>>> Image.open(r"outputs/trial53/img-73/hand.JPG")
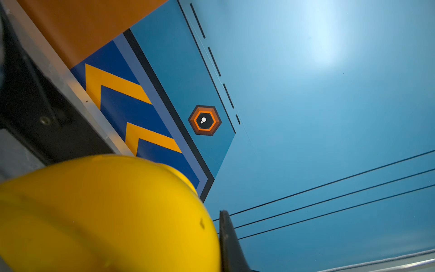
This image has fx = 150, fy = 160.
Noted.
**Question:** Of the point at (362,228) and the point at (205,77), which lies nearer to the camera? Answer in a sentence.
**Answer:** That would be the point at (205,77).

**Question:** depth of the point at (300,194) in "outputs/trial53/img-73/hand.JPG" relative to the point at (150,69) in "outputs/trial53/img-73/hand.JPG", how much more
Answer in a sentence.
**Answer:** It's 3 inches farther away.

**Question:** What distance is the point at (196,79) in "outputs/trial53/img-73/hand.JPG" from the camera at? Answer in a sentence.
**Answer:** It's about 8 inches away.

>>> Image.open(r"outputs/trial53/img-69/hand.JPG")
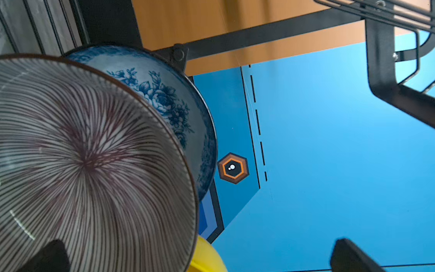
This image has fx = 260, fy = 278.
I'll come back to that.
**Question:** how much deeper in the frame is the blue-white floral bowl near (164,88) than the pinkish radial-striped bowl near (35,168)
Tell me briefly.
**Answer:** 2 inches farther.

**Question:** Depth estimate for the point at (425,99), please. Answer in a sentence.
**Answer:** I'd say 6 inches.

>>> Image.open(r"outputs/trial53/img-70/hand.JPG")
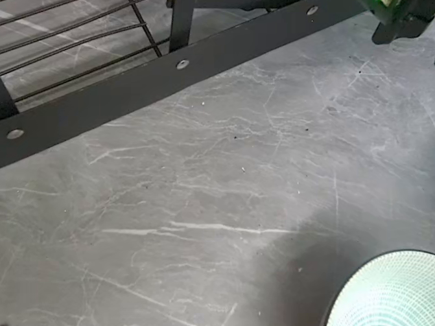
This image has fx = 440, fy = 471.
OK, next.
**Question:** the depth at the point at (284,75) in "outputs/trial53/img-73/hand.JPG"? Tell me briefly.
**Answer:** 8 inches, roughly.

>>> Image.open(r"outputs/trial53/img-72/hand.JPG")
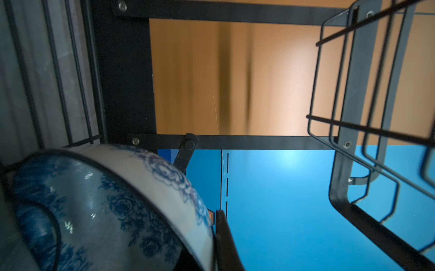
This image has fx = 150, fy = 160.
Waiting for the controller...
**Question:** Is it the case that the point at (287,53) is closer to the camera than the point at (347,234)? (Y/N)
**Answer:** Y

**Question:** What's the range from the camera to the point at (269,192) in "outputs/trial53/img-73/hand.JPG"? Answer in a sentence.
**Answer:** The point at (269,192) in "outputs/trial53/img-73/hand.JPG" sits about 11 inches away.

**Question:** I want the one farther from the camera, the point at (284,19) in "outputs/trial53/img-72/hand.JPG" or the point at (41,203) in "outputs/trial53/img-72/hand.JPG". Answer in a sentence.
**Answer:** The point at (284,19) in "outputs/trial53/img-72/hand.JPG", it's more distant.

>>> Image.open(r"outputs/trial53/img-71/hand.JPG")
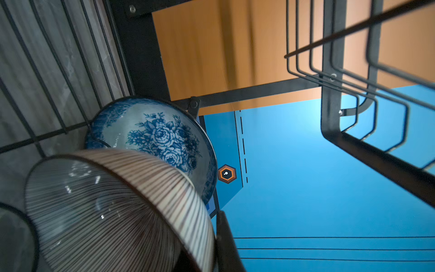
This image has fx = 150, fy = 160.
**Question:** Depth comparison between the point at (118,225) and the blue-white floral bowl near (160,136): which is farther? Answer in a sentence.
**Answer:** The blue-white floral bowl near (160,136), it's more distant.

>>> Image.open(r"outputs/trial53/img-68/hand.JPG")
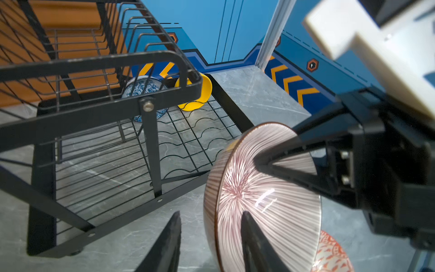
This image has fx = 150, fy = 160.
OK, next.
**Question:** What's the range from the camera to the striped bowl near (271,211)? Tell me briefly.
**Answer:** Roughly 6 inches from the viewpoint.

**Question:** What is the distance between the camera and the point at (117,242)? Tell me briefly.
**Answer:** Looks like 10 inches.

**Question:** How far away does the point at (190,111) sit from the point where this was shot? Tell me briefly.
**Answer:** Around 18 inches.

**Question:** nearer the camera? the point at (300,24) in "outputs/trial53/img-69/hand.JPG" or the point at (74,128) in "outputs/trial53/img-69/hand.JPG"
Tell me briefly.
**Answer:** The point at (74,128) in "outputs/trial53/img-69/hand.JPG", it seems.

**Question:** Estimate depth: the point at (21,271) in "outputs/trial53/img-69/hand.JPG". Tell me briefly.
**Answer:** Close to 3 inches.

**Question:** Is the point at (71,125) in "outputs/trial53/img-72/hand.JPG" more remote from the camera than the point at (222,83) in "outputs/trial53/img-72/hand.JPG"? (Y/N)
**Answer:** N

